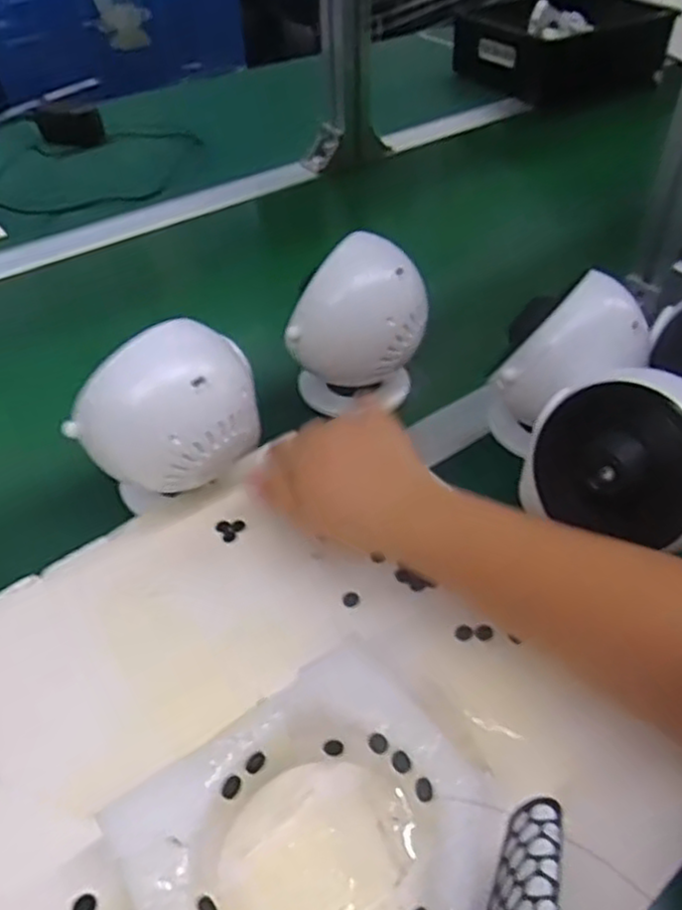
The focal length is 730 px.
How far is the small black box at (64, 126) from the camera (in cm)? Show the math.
Opposite edges: (32, 120), (104, 125)
Real size ≈ 8.9 cm
Size in pixels = √((104 − 32)² + (125 − 120)²) = 72 px
Distance from the camera = focal length × real size ÷ size in pixels = 730 × 8.9 ÷ 72 = 90.2 cm
